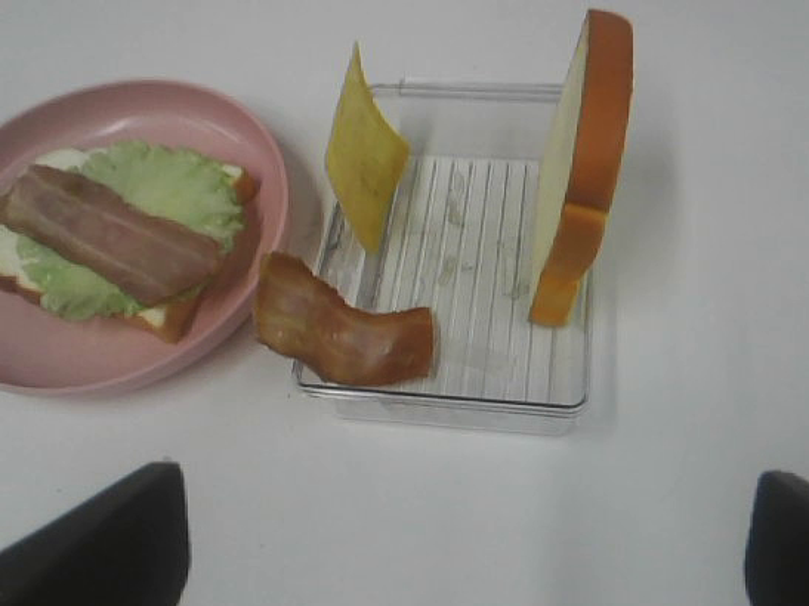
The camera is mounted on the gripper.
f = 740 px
### Tell me which way, left or right, the TCP should go for the sandwich located at (120, 229).
Left!

### Along the gripper's pointing direction, would the sandwich located at (120, 229) lie beyond a 10 cm advance?
yes

